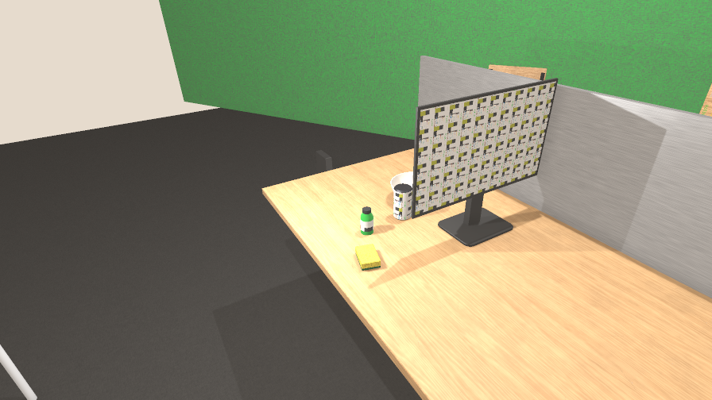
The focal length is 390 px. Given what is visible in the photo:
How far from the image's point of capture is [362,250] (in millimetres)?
1235

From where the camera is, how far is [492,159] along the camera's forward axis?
1266 mm

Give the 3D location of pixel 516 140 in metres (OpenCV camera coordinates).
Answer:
(0.530, -0.195, 1.287)

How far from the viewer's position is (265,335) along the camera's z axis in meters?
1.872

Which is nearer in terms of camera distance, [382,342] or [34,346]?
[382,342]

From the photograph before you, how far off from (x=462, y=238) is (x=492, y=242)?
99 mm

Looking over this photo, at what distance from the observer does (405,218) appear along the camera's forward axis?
56.05 inches

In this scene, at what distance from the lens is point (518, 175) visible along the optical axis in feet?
4.506

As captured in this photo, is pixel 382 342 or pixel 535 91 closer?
pixel 382 342

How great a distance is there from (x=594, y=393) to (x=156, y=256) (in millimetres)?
2381

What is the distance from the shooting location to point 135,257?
8.007 feet

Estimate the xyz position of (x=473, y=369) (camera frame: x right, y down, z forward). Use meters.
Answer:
(0.265, 0.383, 0.882)

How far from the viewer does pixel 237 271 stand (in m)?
2.290

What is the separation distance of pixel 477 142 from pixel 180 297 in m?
1.760

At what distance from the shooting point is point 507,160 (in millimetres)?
1306

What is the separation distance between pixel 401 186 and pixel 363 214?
18.3cm

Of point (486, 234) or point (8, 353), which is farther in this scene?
point (8, 353)
